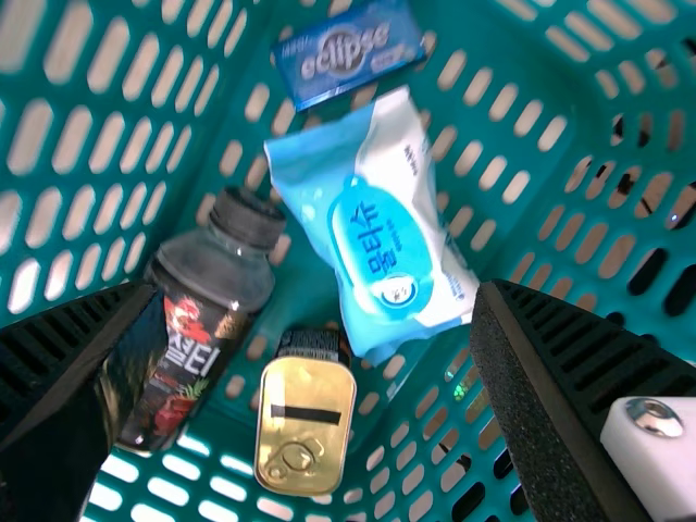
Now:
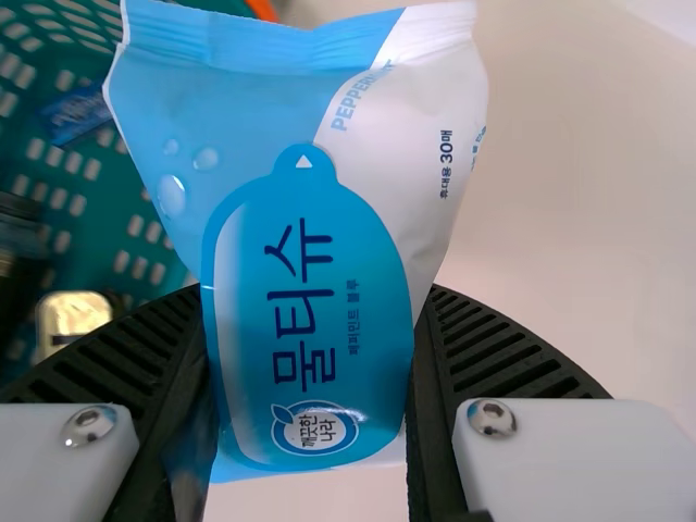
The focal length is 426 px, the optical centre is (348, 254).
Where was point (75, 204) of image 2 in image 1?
hidden
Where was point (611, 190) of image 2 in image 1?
out of view
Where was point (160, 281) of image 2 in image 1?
hidden
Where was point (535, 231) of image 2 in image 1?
out of view
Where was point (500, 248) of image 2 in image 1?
out of view
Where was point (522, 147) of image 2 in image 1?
out of view
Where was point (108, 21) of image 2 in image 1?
out of view
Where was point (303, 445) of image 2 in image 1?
moved
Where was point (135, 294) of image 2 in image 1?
hidden
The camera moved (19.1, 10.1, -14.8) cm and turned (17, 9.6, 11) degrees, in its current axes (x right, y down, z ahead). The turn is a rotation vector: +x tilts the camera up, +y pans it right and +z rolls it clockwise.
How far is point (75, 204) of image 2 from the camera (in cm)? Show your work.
Same point in image 1: hidden, so can't triangulate
Estimated depth ≈ 40.2 cm
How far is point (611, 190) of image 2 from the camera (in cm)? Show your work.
Same point in image 1: out of view, so can't triangulate
Estimated depth ≈ 35.0 cm
